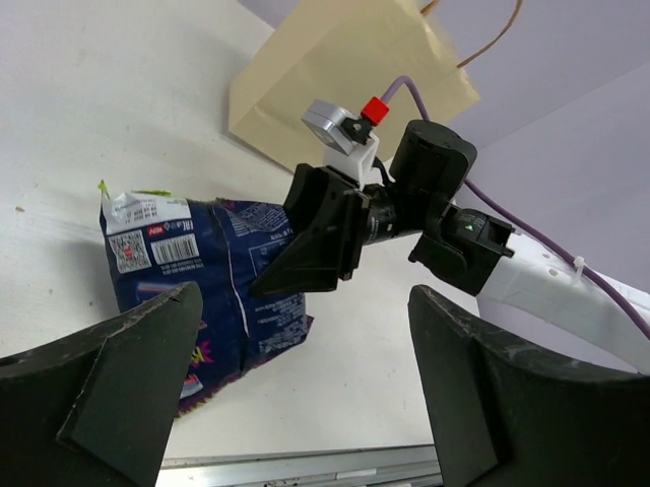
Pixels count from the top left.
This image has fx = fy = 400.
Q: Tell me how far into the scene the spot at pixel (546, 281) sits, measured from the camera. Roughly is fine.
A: That's 35 cm.
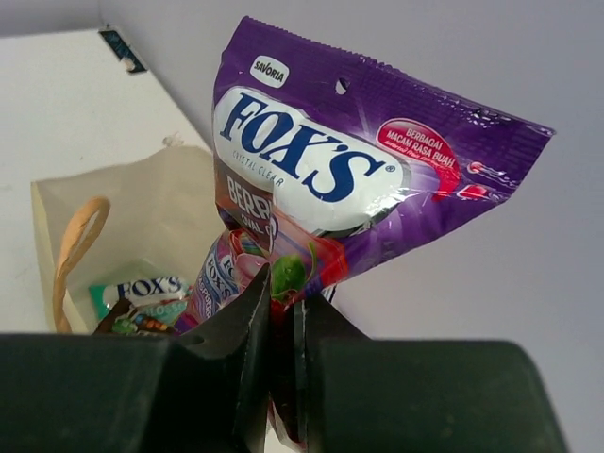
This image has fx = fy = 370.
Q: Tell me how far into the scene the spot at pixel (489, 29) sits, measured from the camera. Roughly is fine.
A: That's 29 cm.
